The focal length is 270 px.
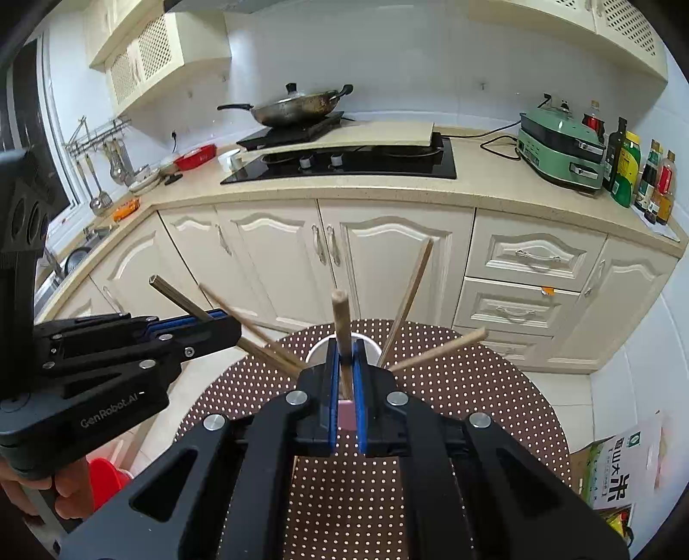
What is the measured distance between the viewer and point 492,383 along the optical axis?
0.995ft

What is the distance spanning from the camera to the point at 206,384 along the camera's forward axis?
109.4cm

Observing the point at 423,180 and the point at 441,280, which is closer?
the point at 423,180

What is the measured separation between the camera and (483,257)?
623 mm

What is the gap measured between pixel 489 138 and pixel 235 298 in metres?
1.31

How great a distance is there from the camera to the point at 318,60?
825 mm

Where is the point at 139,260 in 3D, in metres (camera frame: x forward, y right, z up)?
(0.881, -0.865, 0.087)

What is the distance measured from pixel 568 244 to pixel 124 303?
1529 millimetres

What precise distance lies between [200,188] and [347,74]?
0.75 meters

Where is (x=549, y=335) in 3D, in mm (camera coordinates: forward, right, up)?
(712, 722, -191)

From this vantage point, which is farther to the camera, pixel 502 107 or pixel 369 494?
pixel 502 107

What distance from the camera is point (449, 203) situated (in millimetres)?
552

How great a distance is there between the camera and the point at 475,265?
0.65 m

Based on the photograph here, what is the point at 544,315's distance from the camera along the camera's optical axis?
2.180 ft

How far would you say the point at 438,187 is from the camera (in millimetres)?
549

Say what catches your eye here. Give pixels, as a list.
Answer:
- white cup (321, 350)

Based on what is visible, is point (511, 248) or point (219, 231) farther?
point (219, 231)

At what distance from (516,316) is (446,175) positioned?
0.49 metres
